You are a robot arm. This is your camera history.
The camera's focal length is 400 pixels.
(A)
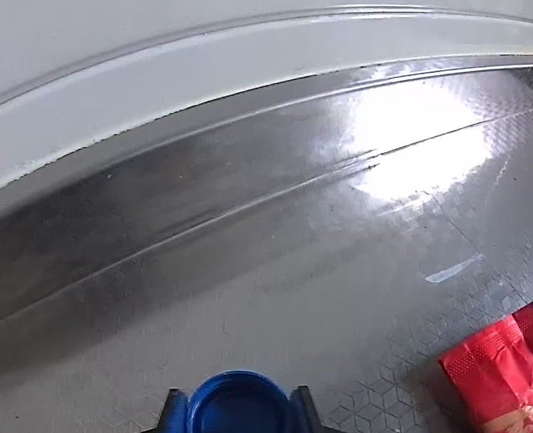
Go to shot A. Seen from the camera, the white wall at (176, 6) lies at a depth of 13 centimeters.
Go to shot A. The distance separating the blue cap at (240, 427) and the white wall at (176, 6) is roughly 14 centimeters.
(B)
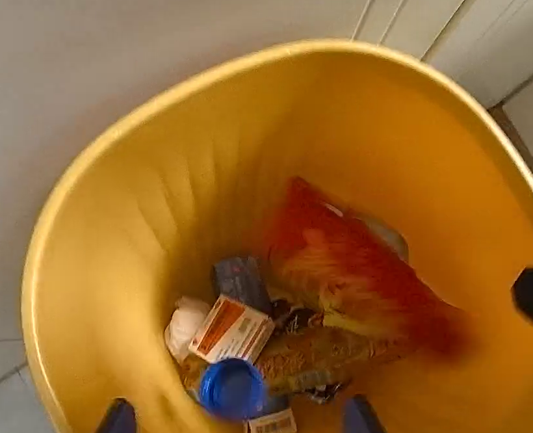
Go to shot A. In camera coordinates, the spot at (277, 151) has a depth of 18 centimeters.
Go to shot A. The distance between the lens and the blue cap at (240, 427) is 10 centimeters.
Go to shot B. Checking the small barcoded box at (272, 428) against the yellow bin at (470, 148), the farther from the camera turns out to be the small barcoded box.
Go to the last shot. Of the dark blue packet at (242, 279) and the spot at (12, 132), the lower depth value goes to the spot at (12, 132).
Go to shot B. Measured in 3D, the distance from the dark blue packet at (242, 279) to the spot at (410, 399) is 14 centimeters.
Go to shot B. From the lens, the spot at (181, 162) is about 18 centimeters away.
